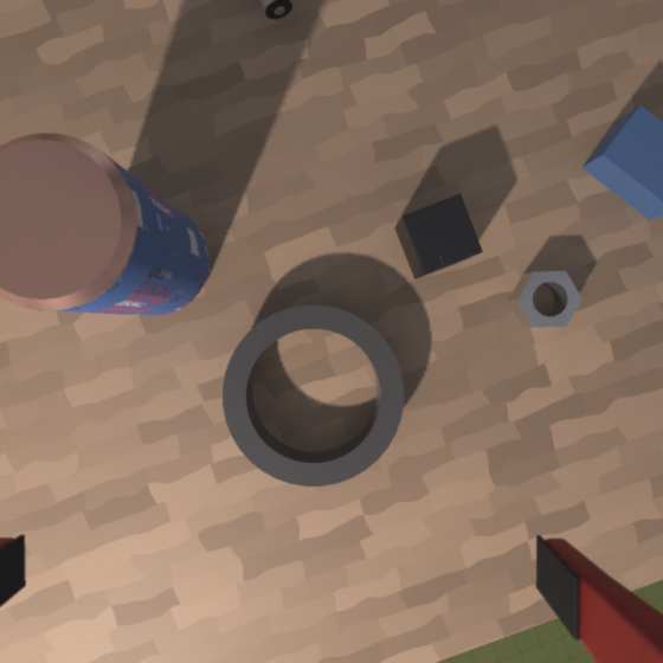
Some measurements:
### how far left or right do the fingers have to go to be in line with the surface at <70, 521>
I need it in centimetres. Round it. Answer in a sentence.
The off-center distance of the surface at <70, 521> from the gripper centerline is 15 centimetres left.

### I'd like to know the vertical offset, gripper frame, from my fingers' line to the nut. I need it in centimetres. Round it. Answer in a sentence.
Seen from the wrist camera, the nut sits off the gripper axis vertically, at 6 centimetres up.

### Is it the roll of tape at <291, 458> or the block located at <632, 162> that's closer to the gripper fingers? Answer in a sentence.
Of the block located at <632, 162> and the roll of tape, the fingertips are closer to the roll of tape.

### Going by the picture from the wrist, should the gripper shift up or shift down to point at the block located at <437, 237>? Answer in a sentence.
For the jaws to point directly at the block located at <437, 237>, the camera frame direction is up.

### Determine whether the can is within 28 centimetres of the end-effector fingertips.
Yes

### Please give the horizontal and the vertical move that line up the jaws with the surface at <21, 252>. I need it in centimetres. Round it. Answer in a sentence.
To aim the arm at the surface at <21, 252>, jog it 10 centimetres left and 8 centimetres up.

### Is the block located at <437, 237> left or right of the robot hand? Answer in a sentence.
Relative to my fingers, the block located at <437, 237> is on my right.

